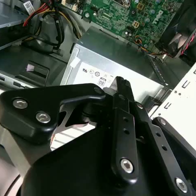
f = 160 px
(1) Tell me how far into the scene the power supply at pixel (113, 61) sits, measured from the camera. I need it in centimetres. Tell me briefly.
Solution: That's 20.7 centimetres.
(2) Could you tell me how far apart the spot at pixel (101, 35) and the power supply at pixel (113, 61) really are? I need it in centimetres. Tell me briefly.
Solution: 11.8 centimetres or so.
(3) Depth comparison between the spot at pixel (101, 35) and the spot at pixel (152, 94): which is farther? Tell me briefly.
Solution: The spot at pixel (101, 35), by depth.
(4) Which lies at the greater depth: the spot at pixel (96, 137) or the spot at pixel (83, 65)? Tell me briefly.
Solution: The more distant is the spot at pixel (83, 65).
(5) Determine whether the spot at pixel (15, 145) is located at a distance greater than 20 centimetres from the camera. Write 1 for yes and 0 for no.
Solution: 0
(6) what depth is the spot at pixel (27, 113) at
I need it in centimetres. Tell me briefly.
Solution: It's about 7.4 centimetres away.
